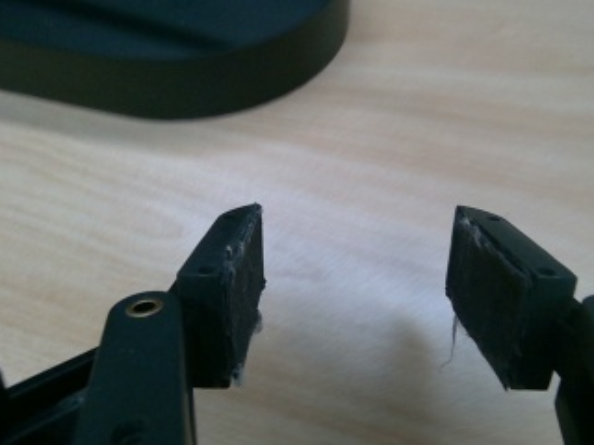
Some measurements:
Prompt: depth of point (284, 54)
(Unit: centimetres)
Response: 15.6 centimetres

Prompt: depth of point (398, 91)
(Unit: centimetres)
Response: 17.5 centimetres

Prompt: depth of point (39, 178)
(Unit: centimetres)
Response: 15.3 centimetres

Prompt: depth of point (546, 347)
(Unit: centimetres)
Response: 7.0 centimetres

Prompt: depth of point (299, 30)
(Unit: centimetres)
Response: 15.3 centimetres

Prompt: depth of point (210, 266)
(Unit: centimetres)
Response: 7.5 centimetres

